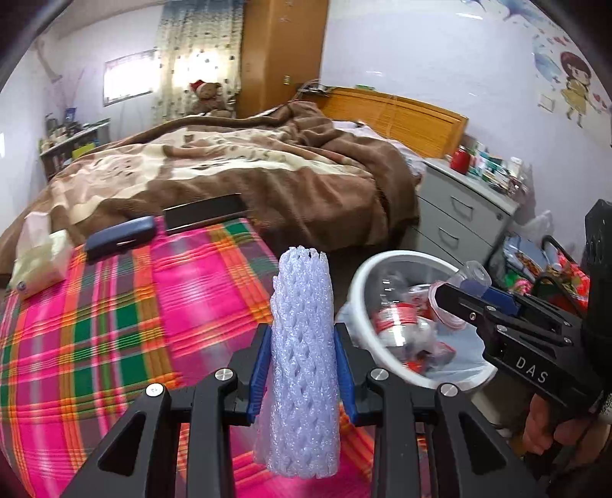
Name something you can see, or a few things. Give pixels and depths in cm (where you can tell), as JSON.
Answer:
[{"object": "white foam net sleeve", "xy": [301, 344]}, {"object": "dark blue case", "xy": [120, 238], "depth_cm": 29.1}, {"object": "tissue pack", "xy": [36, 256]}, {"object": "red label", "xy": [397, 318], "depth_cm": 26.2}, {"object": "black flat slab", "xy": [204, 214], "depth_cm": 37.7}]

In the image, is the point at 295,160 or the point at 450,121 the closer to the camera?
the point at 295,160

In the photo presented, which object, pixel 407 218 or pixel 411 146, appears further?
pixel 411 146

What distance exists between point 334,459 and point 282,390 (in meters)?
0.04

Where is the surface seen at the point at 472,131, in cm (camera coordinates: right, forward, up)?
(86.4, 81.4, 70.5)

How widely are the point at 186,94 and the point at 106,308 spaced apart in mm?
2498

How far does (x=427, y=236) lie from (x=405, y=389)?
0.94 m

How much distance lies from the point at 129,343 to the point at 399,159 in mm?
929

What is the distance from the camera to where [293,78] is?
1514 mm

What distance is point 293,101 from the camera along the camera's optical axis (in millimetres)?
1336

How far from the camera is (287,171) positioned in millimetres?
678

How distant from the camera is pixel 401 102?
1.04 m

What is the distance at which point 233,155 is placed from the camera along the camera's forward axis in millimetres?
793

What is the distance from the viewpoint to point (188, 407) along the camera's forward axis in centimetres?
6.2

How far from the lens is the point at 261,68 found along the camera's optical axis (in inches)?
54.66

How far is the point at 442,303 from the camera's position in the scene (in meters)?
0.15

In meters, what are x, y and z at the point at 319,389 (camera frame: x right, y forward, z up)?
(0.006, 0.084, -0.047)

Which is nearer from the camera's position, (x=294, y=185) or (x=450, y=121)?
(x=294, y=185)
